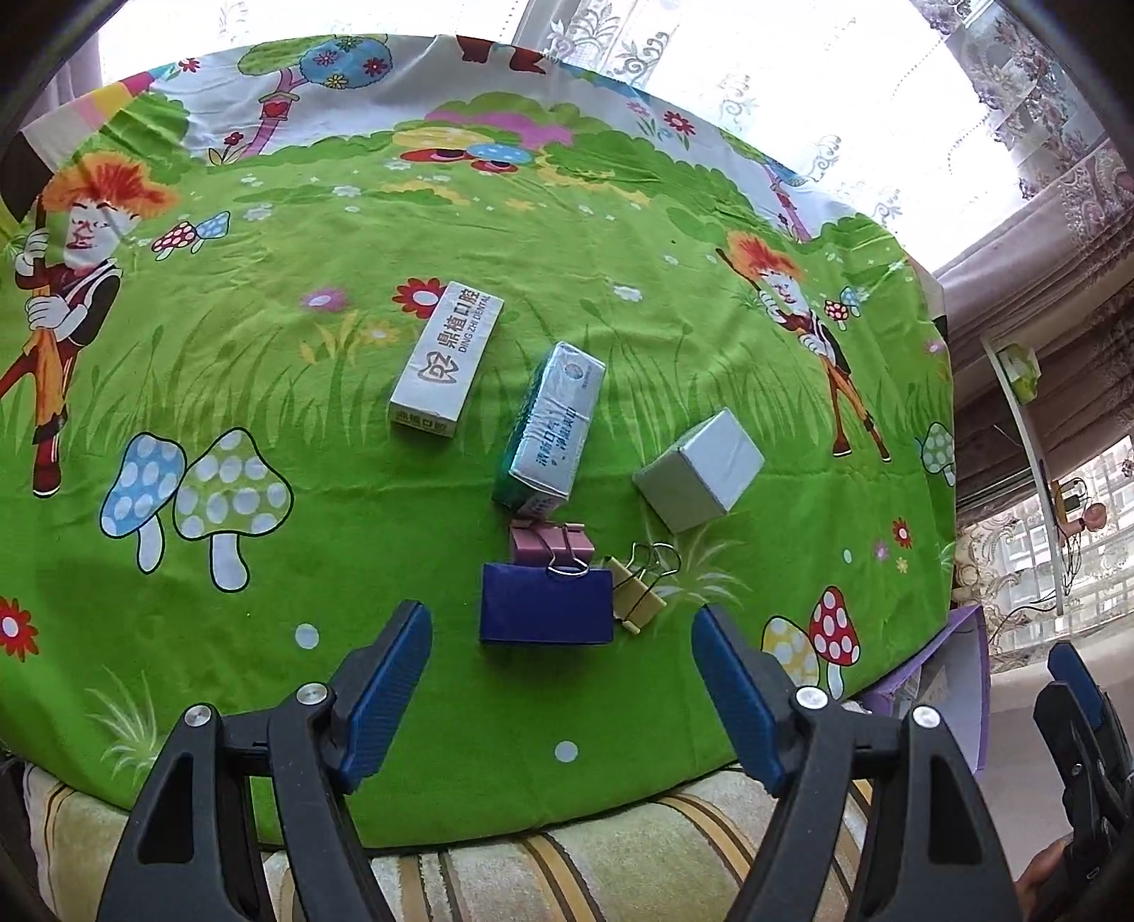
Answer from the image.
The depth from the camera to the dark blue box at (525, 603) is 14.8 cm.
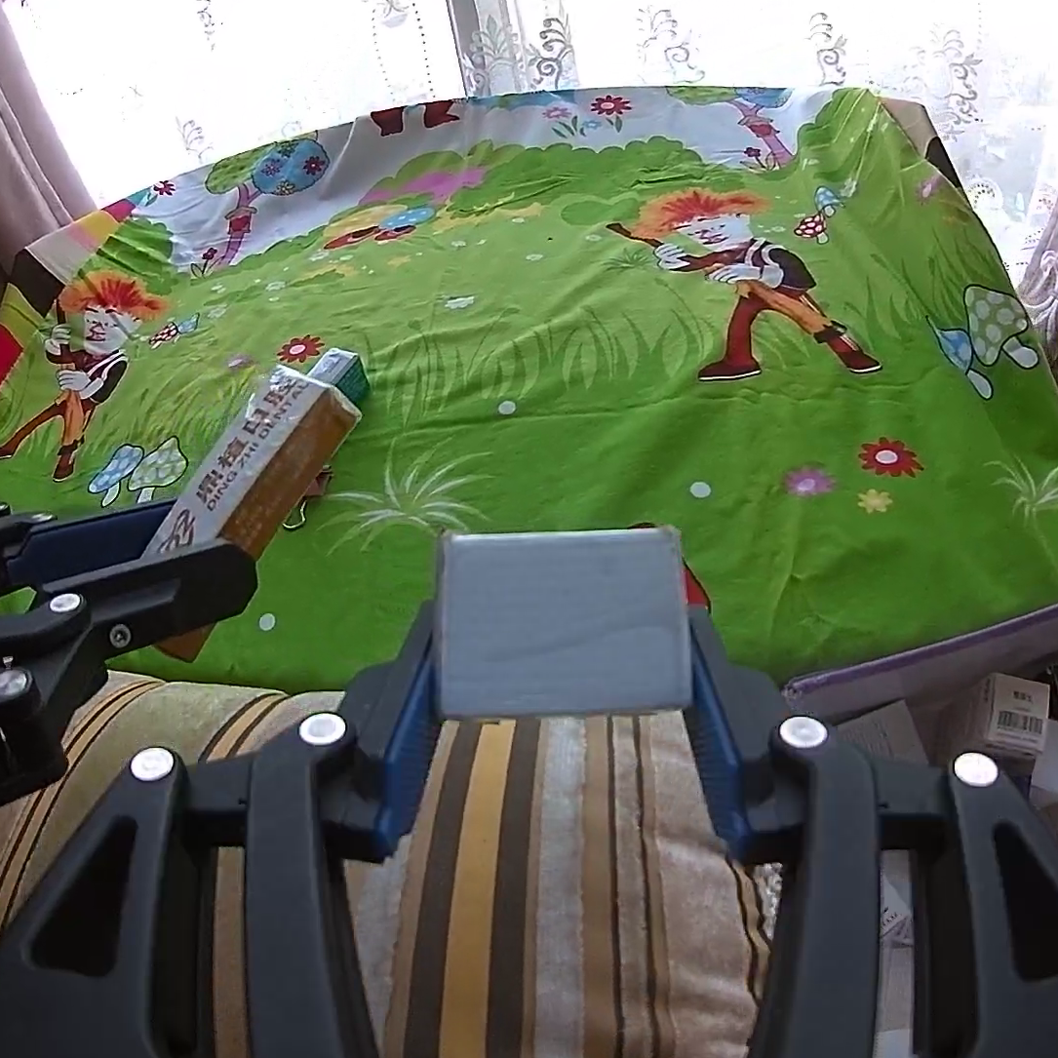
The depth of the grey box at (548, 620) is 10.0 cm.
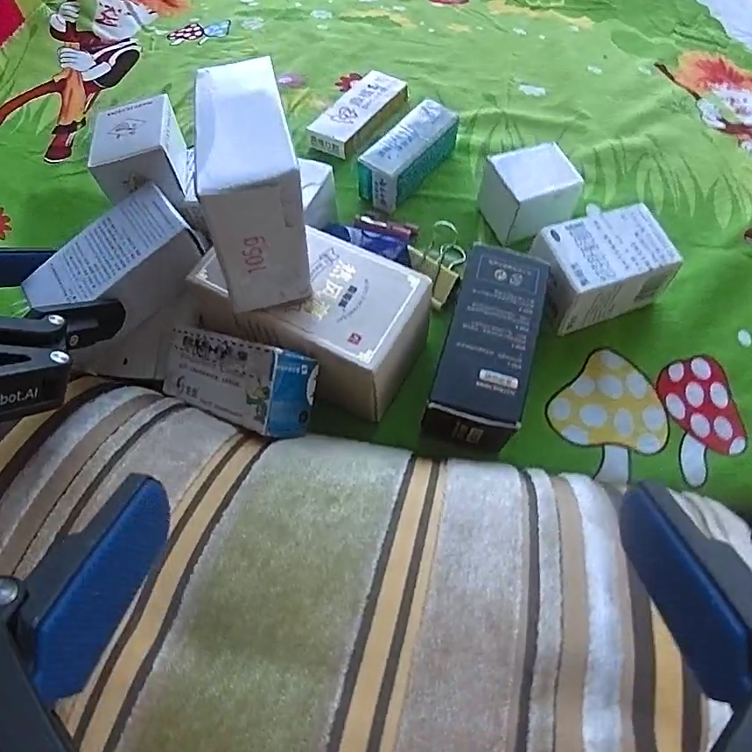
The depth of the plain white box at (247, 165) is 16.4 cm.
